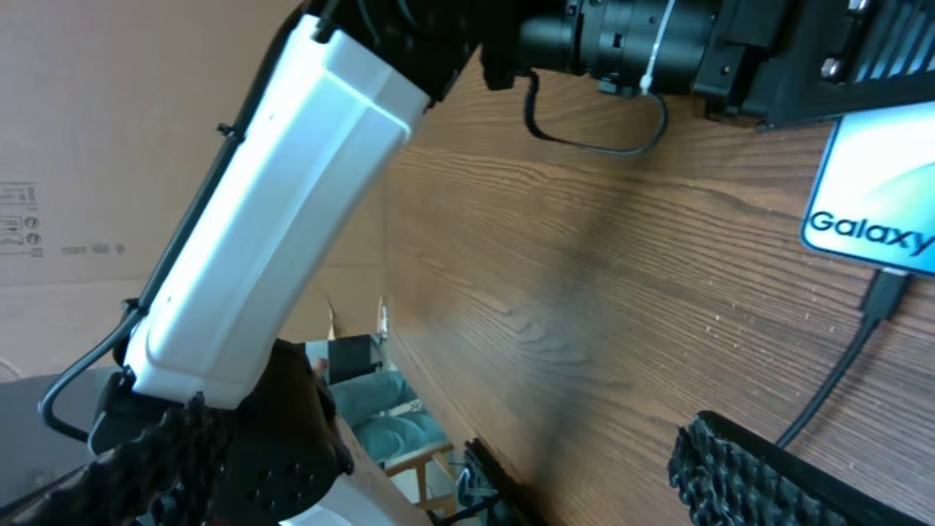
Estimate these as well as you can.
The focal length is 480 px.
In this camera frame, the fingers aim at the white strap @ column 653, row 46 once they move up.
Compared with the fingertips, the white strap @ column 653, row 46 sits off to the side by 7.9 centimeters to the right.
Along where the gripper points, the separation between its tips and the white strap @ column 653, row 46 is 14.7 centimeters.
